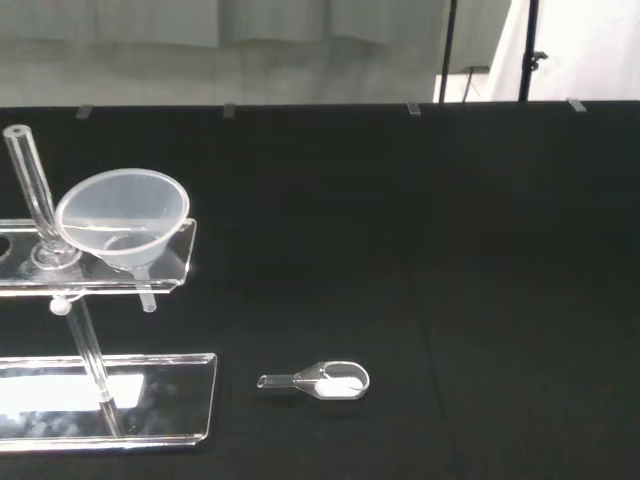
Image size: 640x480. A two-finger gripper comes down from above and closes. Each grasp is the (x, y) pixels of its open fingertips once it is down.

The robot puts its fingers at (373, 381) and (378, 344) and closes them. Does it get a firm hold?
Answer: No

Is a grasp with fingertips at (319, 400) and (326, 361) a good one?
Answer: Yes

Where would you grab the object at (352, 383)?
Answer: [[327, 404], [341, 355]]

